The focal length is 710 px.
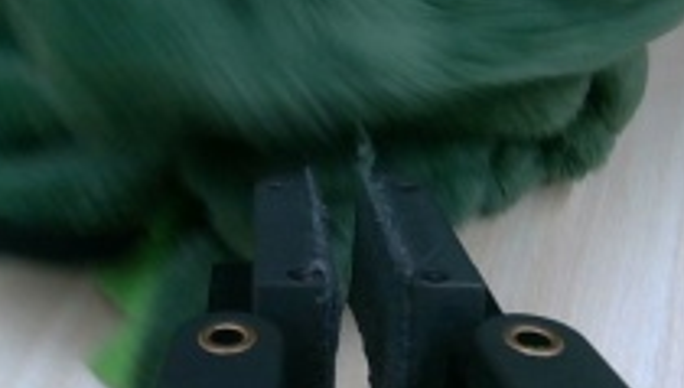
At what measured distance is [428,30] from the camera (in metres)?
0.10

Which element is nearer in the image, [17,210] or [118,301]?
[17,210]

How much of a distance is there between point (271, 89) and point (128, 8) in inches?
0.88

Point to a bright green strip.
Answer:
[141, 317]

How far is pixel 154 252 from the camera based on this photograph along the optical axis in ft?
0.44

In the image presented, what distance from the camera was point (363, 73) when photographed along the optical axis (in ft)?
0.31

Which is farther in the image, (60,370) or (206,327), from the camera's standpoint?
(60,370)

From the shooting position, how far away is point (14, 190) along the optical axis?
11.8 centimetres

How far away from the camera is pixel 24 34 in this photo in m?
0.11

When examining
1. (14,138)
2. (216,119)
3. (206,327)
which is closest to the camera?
(206,327)

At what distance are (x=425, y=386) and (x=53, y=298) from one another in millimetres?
107

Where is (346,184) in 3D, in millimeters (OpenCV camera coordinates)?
(0, -2, 108)

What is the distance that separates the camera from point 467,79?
0.325 ft

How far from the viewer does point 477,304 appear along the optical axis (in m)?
0.08

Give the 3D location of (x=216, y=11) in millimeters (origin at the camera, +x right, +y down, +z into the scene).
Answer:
(-17, -24, 93)

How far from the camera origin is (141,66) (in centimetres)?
9.2

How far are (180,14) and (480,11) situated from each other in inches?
1.60

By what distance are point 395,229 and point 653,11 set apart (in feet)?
0.18
